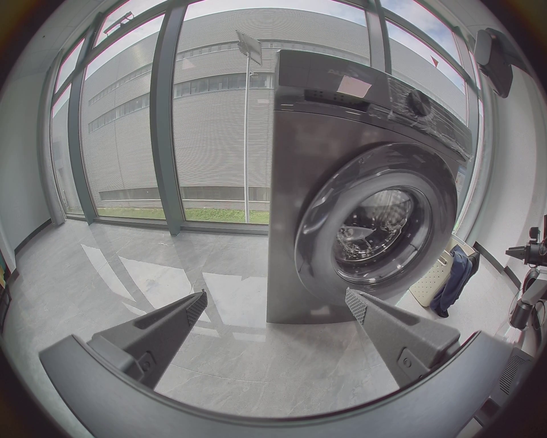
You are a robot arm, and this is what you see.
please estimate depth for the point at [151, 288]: 62.1 centimetres.
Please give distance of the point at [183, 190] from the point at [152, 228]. 51.3 centimetres.
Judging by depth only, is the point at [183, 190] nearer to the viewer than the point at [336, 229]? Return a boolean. False
